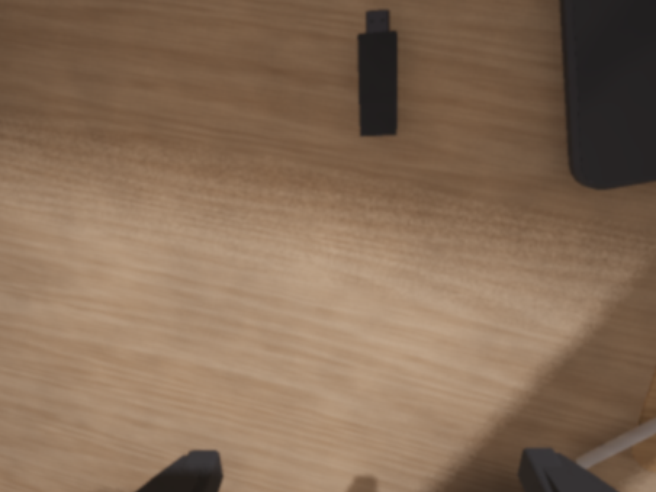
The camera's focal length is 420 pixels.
viewer distance to the spot at pixel <414, 154> (inches)	6
closest to lens, the spot at pixel <489, 333> or the spot at pixel <119, 378>	spot at pixel <489, 333>
lens-to-spot at pixel <84, 79> distance (inches)	7
